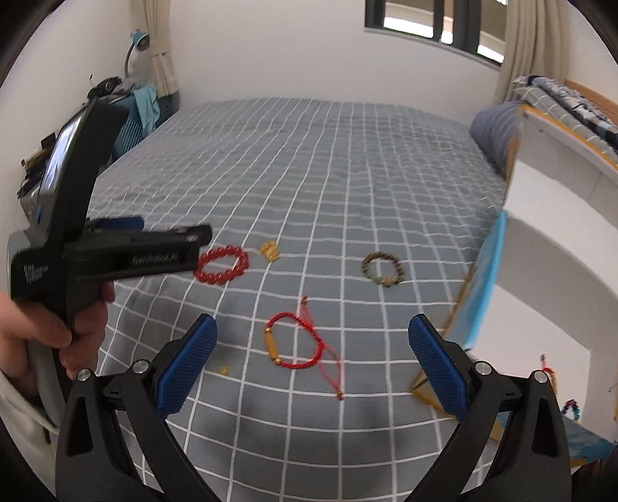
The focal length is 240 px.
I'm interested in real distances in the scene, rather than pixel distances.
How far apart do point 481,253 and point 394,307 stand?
0.151 meters

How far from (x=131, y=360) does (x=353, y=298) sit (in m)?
0.284

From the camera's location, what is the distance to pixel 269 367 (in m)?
0.216

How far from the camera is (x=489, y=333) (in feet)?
0.782

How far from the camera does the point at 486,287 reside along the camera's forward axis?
160mm

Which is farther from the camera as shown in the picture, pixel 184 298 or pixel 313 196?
pixel 313 196

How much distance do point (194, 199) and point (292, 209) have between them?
0.708ft

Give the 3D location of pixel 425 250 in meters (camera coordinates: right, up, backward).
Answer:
(0.172, 0.002, -0.345)

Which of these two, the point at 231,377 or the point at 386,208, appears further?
the point at 386,208

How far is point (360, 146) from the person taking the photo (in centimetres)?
67.8

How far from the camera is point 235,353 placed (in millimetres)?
225

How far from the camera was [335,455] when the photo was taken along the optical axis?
15.3cm

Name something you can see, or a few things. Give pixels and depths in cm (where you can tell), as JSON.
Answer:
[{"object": "brown bead bracelet", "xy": [382, 268]}, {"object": "gold tube", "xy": [271, 345], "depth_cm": 22.8}, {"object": "loose yellow bead", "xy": [223, 370], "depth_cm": 21.1}]

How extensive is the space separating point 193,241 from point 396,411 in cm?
22.8

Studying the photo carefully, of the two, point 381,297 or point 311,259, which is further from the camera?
point 311,259

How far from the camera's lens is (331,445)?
0.528 ft

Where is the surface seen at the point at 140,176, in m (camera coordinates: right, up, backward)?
(-0.518, 0.222, -0.539)

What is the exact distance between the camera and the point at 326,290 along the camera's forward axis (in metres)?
0.284
